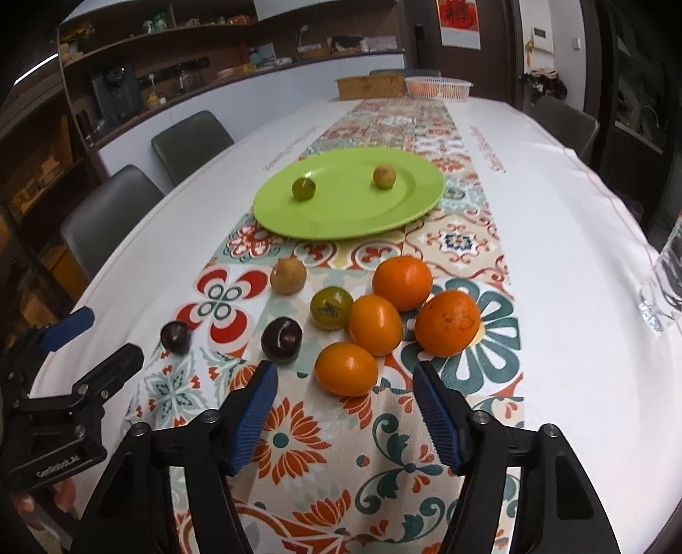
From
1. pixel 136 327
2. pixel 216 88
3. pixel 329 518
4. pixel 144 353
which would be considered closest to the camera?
pixel 329 518

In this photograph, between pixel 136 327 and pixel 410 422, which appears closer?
pixel 410 422

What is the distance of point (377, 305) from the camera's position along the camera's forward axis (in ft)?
0.495

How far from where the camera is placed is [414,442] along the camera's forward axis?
124mm

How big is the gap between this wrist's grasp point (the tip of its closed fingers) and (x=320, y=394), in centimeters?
3.7

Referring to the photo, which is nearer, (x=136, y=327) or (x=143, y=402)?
(x=143, y=402)

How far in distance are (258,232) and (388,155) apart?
0.202 m

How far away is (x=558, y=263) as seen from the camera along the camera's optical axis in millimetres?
185

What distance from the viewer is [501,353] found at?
147 mm

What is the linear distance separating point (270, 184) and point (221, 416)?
11.94 inches

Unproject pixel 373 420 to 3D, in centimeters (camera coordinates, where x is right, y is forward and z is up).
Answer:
(1.6, 13.6, -7.2)

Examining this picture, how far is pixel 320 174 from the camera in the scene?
33.1 centimetres

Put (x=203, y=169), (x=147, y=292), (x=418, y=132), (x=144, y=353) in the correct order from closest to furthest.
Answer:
(x=144, y=353) < (x=147, y=292) < (x=418, y=132) < (x=203, y=169)

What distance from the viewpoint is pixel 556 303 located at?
0.161m

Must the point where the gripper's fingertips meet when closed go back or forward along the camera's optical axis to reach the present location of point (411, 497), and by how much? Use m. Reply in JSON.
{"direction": "back", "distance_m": 0.026}

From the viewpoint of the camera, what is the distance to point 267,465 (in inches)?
4.90

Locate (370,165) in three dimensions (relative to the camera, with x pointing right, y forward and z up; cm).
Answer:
(3.4, 32.6, 17.3)

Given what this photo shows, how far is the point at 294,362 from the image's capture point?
6.59 inches

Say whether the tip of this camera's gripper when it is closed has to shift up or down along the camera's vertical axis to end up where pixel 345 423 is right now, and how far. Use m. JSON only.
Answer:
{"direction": "down", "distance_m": 0.038}

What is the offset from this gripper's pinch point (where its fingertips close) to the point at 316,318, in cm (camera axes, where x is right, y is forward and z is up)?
(-1.9, 3.9, 2.1)

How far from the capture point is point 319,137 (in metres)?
0.490

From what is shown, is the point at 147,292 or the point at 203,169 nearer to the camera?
the point at 147,292

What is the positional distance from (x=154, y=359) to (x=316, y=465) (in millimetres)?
169

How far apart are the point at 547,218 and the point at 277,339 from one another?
304mm

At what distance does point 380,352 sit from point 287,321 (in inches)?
2.40

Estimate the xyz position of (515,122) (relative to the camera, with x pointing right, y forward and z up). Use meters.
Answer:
(0.490, 0.515, 0.493)

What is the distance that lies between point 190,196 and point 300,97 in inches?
70.65
